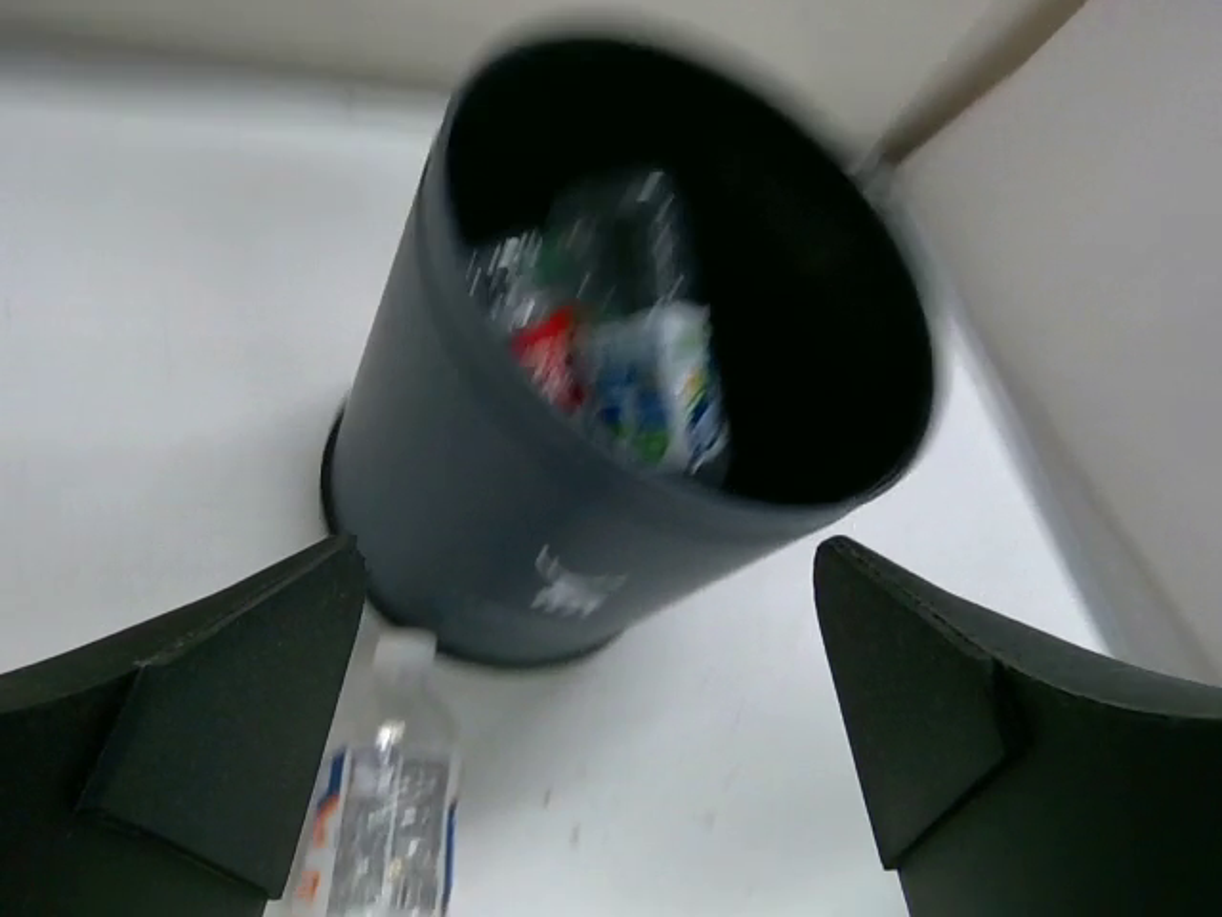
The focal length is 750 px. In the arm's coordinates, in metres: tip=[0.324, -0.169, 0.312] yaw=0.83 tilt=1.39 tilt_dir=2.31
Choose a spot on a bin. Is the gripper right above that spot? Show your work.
Bin: pixel (510, 535)
Spot straight below the gripper: (377, 725)
Error right in the image ~ 0.021 m
Error up in the image ~ 0.053 m
Image right, in the arm's axes = (cos(yaw), sin(yaw)) = (cos(0.83), sin(0.83)) = (0.675, 0.738)
Image up, in the arm's axes = (-sin(yaw), cos(yaw)) = (-0.738, 0.675)
Move = error right * image right + error up * image up = 0.021 * (0.675, 0.738) + 0.053 * (-0.738, 0.675) = (-0.025, 0.051) m
New position = tip + move = (0.324, -0.169) + (-0.025, 0.051) = (0.299, -0.118) m
Distance to move = sqrt((-0.025)**2 + 0.051**2) = 0.057 m
Lined up (within 0.02 m)? 0.057 >= 0.02, so no
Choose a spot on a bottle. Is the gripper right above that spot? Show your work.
Bottle: pixel (375, 858)
Spot straight below the gripper: (377, 725)
Error right in the image ~ 0.005 m
Error up in the image ~ -0.057 m
Image right, in the arm's axes = (cos(yaw), sin(yaw)) = (cos(0.83), sin(0.83)) = (0.675, 0.738)
Image up, in the arm's axes = (-sin(yaw), cos(yaw)) = (-0.738, 0.675)
Move = error right * image right + error up * image up = 0.005 * (0.675, 0.738) + (-0.057) * (-0.738, 0.675) = (0.045, -0.035) m
New position = tip + move = (0.324, -0.169) + (0.045, -0.035) = (0.369, -0.204) m
Distance to move = sqrt(0.045**2 + (-0.035)**2) = 0.057 m
Lined up (within 0.02 m)? 0.057 >= 0.02, so no
